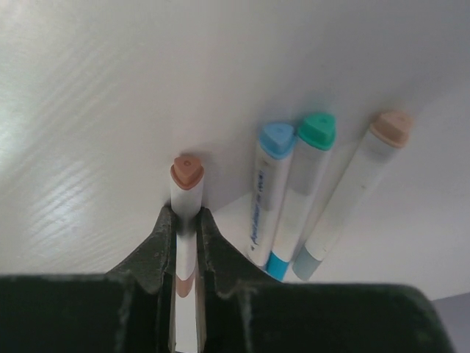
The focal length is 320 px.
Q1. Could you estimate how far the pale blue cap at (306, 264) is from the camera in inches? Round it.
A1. 7 in

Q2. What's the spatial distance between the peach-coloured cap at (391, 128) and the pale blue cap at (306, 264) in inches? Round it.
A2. 4 in

